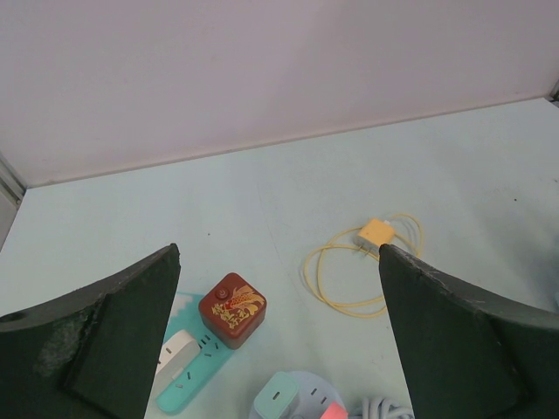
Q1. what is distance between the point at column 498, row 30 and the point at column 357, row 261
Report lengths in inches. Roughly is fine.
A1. Straight line: 21 inches.

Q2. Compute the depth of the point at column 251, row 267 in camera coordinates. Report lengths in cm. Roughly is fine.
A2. Somewhere near 49 centimeters.

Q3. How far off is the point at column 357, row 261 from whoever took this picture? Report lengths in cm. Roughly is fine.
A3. 49 centimeters or so.

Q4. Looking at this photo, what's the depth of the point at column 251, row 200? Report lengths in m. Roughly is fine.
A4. Estimated at 0.59 meters.

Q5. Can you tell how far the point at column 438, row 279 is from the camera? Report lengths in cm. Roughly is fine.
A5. Roughly 10 centimeters.

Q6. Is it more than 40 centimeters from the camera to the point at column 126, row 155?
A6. Yep.

